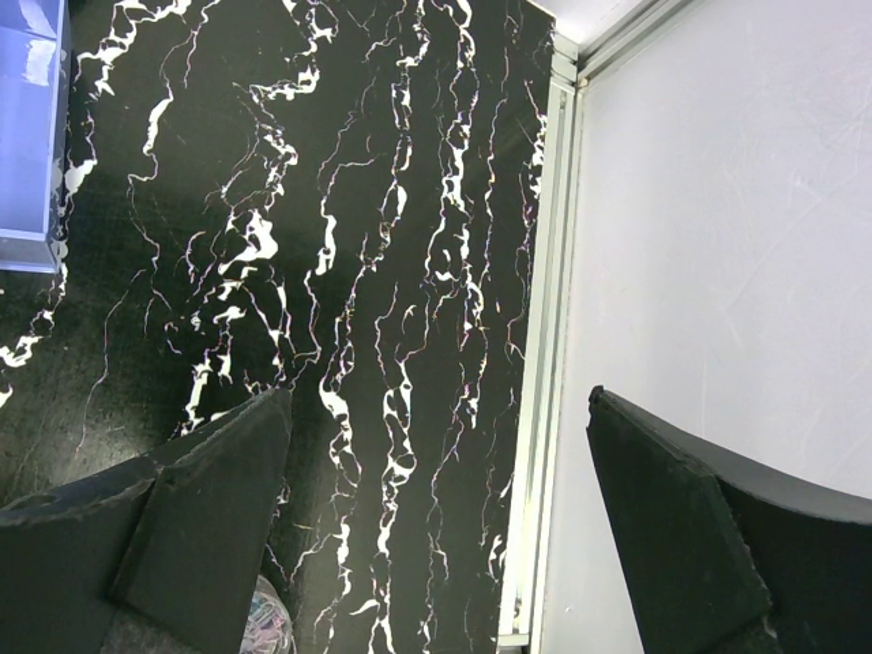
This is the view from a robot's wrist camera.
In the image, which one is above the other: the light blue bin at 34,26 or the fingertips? The light blue bin at 34,26
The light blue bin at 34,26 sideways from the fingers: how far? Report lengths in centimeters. Left 26.8 centimeters
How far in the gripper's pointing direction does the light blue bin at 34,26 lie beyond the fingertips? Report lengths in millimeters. About 303 millimeters
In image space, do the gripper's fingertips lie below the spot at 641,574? No
